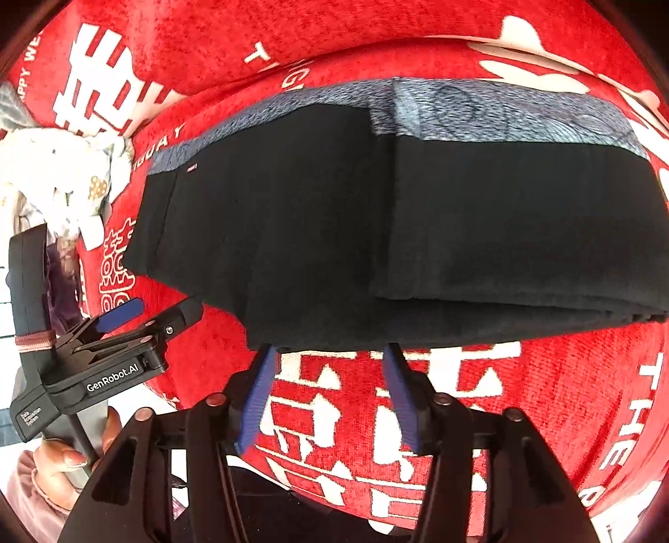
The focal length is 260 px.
<question>Find the depth of the spot at x=399, y=212.</question>
<answer>11.9 cm</answer>
<question>Any idea how far the spot at x=170, y=160 is from the spot at x=342, y=316?</question>
<answer>32.3 cm</answer>
<question>How far is the spot at x=488, y=402 from where the picture was taken?</question>
<answer>13.2 cm</answer>
<question>How much distance lies between the spot at x=399, y=212 and the spot at x=268, y=171, point to point?</question>
<answer>11.7 cm</answer>
